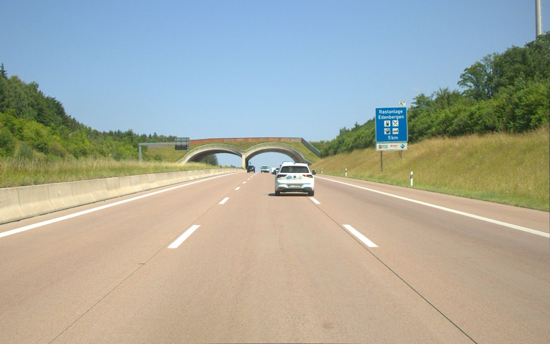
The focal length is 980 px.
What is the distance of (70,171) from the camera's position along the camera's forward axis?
105 ft

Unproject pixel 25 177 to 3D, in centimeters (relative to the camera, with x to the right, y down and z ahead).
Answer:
(-663, 25, 2626)

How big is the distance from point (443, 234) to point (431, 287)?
8556 mm

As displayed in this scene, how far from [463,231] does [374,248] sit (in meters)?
4.80

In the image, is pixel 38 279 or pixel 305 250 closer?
pixel 38 279

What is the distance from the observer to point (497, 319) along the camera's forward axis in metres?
9.48

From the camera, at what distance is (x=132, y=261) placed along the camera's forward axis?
47.7 ft

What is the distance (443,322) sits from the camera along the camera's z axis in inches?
363

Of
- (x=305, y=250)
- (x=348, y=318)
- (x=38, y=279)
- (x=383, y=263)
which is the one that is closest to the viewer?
(x=348, y=318)

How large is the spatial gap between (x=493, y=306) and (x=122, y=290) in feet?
13.7

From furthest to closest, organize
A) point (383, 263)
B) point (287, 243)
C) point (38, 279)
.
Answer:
point (287, 243)
point (383, 263)
point (38, 279)

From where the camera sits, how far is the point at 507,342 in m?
8.30

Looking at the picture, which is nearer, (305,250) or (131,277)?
(131,277)

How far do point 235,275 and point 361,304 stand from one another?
2888mm

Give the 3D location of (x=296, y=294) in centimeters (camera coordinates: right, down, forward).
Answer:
(26, 142, 1114)

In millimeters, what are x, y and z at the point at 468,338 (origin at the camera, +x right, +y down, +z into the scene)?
(1664, 1435, 8345)

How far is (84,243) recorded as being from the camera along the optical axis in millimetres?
17486

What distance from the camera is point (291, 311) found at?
32.5ft

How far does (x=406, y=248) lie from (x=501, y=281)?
4.64 metres

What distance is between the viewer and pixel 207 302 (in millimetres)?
10355

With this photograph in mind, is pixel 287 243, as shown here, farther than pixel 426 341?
Yes

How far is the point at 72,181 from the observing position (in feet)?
104

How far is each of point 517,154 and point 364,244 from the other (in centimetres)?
4466
